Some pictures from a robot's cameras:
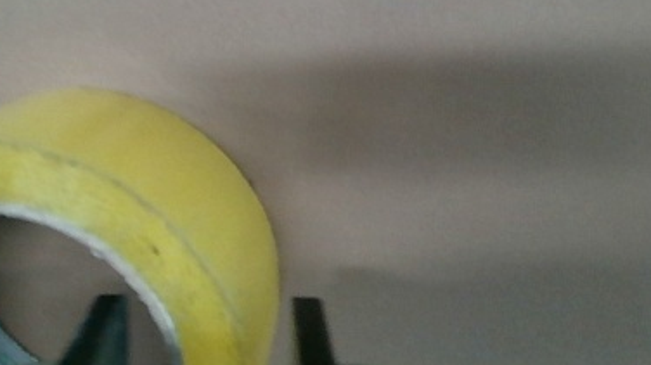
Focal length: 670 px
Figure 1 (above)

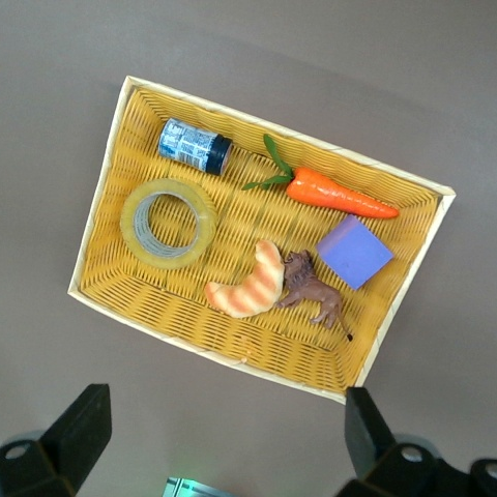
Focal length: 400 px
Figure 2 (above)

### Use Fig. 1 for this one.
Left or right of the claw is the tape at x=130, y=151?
left

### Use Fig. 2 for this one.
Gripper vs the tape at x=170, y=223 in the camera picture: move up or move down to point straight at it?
up

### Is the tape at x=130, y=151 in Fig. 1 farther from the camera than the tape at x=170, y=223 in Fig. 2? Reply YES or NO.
NO

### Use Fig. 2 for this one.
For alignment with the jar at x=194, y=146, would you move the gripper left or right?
left

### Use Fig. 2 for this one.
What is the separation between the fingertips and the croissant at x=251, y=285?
34.9 centimeters

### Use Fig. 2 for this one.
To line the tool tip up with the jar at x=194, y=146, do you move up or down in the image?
up

